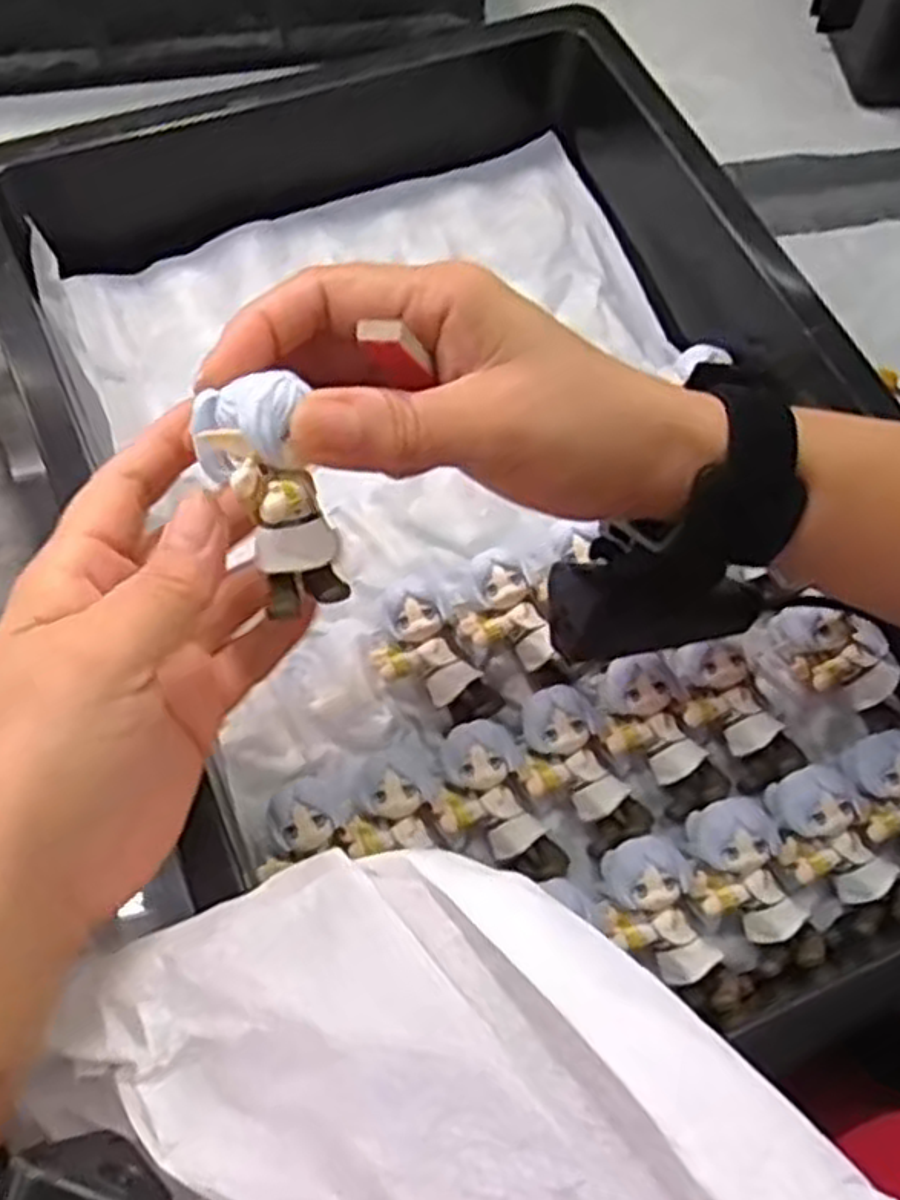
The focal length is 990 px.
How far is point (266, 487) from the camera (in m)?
0.244
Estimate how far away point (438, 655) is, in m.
0.368
